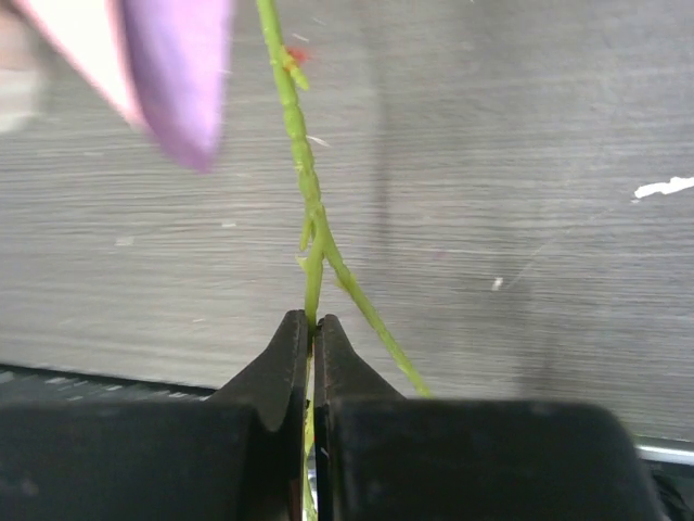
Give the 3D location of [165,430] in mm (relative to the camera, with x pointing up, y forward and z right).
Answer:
(-12, 32, -13)

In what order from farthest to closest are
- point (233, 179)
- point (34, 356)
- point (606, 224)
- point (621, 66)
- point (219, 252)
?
point (34, 356)
point (219, 252)
point (233, 179)
point (606, 224)
point (621, 66)

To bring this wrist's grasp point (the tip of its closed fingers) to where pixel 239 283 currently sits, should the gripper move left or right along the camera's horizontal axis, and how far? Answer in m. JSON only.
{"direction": "left", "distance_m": 0.058}

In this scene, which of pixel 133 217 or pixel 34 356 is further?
pixel 34 356

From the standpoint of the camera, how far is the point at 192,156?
268mm

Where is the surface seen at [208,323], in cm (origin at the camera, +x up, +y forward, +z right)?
(-4.4, 31.7, -9.5)

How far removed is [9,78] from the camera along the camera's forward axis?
238 millimetres

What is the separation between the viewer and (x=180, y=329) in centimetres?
32.3

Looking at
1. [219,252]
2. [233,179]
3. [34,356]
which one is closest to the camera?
[233,179]

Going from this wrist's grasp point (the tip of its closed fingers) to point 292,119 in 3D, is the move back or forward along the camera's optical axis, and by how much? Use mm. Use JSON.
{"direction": "forward", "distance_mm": 94}

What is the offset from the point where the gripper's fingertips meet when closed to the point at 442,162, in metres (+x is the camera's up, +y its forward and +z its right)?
(0.070, 0.094, 0.060)

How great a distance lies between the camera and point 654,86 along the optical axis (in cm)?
21.2

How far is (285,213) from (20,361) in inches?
11.22

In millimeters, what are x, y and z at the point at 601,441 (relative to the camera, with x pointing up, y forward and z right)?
(-13, 33, 18)

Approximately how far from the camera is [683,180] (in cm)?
22.5

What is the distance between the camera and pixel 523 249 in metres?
0.252

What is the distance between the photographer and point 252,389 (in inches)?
3.29

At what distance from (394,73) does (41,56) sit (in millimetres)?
202

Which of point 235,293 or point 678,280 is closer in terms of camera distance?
point 678,280

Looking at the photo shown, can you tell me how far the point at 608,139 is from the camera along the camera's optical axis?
223 millimetres

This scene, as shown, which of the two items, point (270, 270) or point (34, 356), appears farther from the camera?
point (34, 356)

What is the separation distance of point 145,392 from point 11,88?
9.01 inches

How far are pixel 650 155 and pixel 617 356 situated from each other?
11.1 cm

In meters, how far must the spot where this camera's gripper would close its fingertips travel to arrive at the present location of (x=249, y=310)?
0.165

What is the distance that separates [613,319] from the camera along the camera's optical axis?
0.258m

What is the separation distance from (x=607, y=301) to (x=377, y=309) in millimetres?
123

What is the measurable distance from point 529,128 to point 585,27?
46 millimetres
